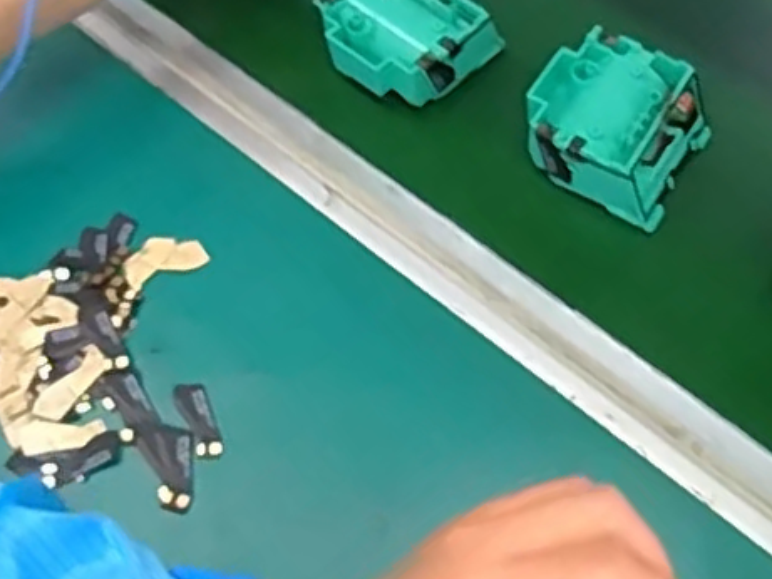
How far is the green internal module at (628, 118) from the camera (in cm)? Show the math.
Opposite edges: (544, 65), (702, 150)
True span ≈ 8.8 cm
Apparent span = √((702 - 544)² + (150 - 65)²) = 179 px
Focal length ≈ 960 px
Distance from the camera = focal length · true span / apparent span = 960 · 8.8 / 179 = 47.2 cm
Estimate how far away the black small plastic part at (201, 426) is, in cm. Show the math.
Opposite edges: (183, 384), (216, 459)
True span ≈ 3.5 cm
Apparent span = √((216 - 183)² + (459 - 384)²) = 82 px
Distance from the camera = focal length · true span / apparent span = 960 · 3.5 / 82 = 41.0 cm
